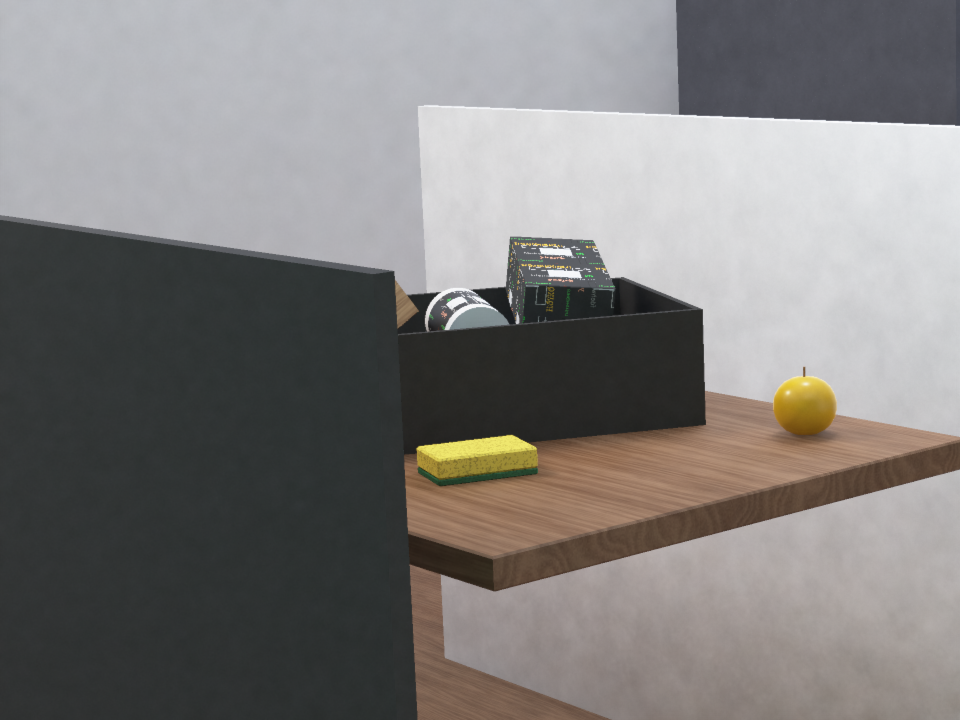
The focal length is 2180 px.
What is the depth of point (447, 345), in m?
2.15
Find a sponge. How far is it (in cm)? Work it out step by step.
Pixel: (477, 460)
Edges: (418, 467), (536, 453)
Apparent size = sqrt((536 - 418)^2 + (467 - 453)^2) = 119 px
Physical size: about 11.1 cm
Depth = focal length * physical size / apparent size = 2180 * 11.1 / 119 = 203.3 cm
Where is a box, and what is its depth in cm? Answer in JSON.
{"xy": [557, 280], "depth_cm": 223.8}
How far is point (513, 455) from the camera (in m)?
2.04
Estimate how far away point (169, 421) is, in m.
1.95
